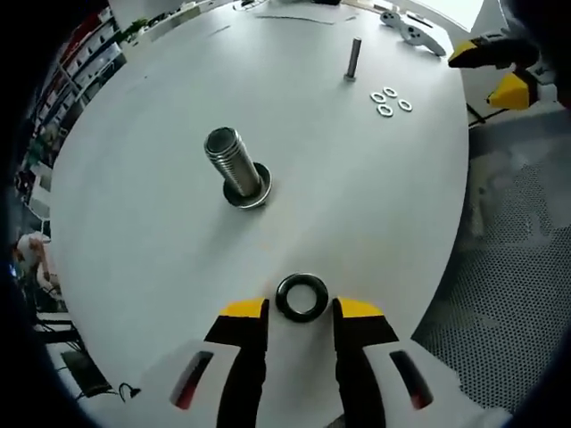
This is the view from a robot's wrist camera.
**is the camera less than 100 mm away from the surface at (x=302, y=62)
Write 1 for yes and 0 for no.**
0

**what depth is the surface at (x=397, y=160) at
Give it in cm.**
15.3 cm

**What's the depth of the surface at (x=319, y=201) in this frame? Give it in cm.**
14.3 cm

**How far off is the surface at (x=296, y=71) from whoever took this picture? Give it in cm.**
18.7 cm

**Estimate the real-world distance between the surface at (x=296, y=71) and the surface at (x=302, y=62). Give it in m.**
0.028 m

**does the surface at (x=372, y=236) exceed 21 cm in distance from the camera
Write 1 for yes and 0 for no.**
0

